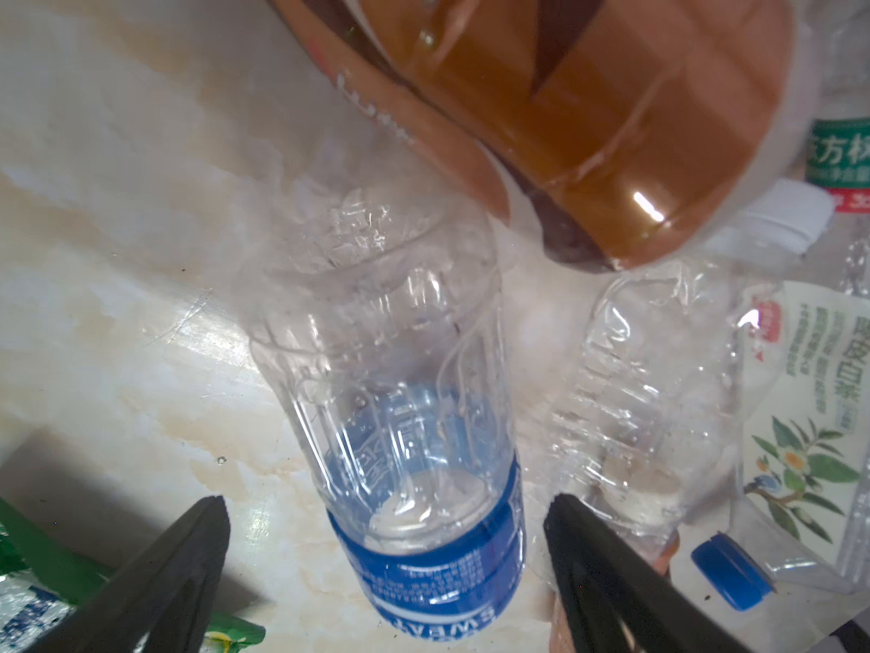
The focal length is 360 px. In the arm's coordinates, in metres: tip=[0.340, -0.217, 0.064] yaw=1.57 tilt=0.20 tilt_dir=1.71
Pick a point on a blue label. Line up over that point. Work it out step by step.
Blue label: at (439, 583)
Spot straight below the gripper: (352, 385)
Gap right in the picture ≈ 0.014 m
Gap up in the picture ≈ -0.017 m
Picture right, in the arm's axes = (cos(yaw), sin(yaw)) = (cos(1.57), sin(1.57)) = (0.001, 1.000)
Picture up, in the arm's axes = (-sin(yaw), cos(yaw)) = (-1.000, 0.001)
Move = gap right × picture right + gap up × picture up = 0.014 × (0.001, 1.000) + (-0.017) × (-1.000, 0.001) = (0.017, 0.014) m
Target = tip + move = (0.340, -0.217) + (0.017, 0.014) = (0.357, -0.203) m
Distance to move = √(0.017² + 0.014²) = 0.022 m
Lined up before moving (within 0.02 m)? 0.022 ≥ 0.02, so no
